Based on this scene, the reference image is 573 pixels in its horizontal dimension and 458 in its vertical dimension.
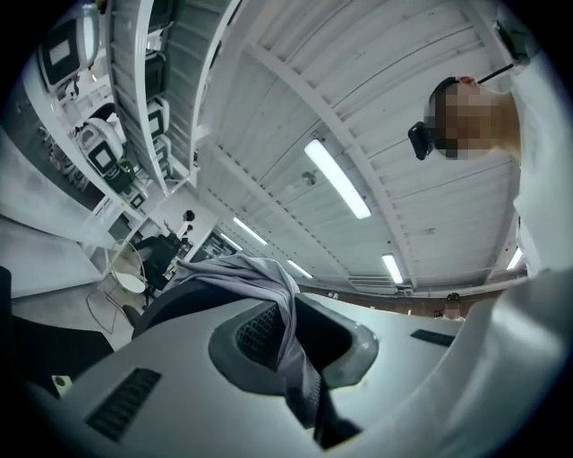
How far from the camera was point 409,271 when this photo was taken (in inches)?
91.51

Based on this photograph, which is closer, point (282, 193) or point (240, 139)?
point (240, 139)

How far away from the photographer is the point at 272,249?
4689mm

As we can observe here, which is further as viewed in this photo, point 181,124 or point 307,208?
point 307,208

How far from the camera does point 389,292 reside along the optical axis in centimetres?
329.1

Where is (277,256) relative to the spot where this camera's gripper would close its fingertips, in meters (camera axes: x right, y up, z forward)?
(-0.366, -0.950, 4.584)

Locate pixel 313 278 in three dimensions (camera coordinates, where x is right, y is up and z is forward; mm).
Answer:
(942, -1870, 4752)

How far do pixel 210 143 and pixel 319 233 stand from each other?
10.273 ft

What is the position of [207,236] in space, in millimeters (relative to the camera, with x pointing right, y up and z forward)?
(-2981, -322, 4555)

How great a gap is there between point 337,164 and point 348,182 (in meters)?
0.256

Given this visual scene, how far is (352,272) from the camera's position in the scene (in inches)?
157.25

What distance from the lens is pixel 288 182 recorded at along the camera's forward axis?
241.6cm

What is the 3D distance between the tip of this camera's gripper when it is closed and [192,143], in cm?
168.0

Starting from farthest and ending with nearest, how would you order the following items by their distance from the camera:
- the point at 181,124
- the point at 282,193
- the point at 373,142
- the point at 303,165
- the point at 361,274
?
1. the point at 361,274
2. the point at 282,193
3. the point at 303,165
4. the point at 373,142
5. the point at 181,124

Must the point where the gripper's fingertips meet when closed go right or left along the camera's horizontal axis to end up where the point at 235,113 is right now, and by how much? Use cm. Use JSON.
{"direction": "left", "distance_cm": 83.6}

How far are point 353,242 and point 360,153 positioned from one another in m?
2.046

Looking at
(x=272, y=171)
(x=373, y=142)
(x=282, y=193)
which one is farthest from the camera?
(x=282, y=193)

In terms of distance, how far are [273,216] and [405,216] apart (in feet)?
9.238

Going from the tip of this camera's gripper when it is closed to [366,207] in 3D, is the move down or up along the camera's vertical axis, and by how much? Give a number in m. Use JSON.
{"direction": "up", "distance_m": 0.323}

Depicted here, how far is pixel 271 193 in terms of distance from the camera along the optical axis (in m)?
2.864

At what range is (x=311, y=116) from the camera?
1.368 m

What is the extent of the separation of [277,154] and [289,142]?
0.314 meters

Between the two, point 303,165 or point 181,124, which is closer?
point 181,124

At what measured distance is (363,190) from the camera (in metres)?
1.815

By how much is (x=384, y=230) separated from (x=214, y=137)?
3.637m

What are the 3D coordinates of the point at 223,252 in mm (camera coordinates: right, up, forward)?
(-2458, -945, 4810)

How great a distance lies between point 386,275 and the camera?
3169 millimetres
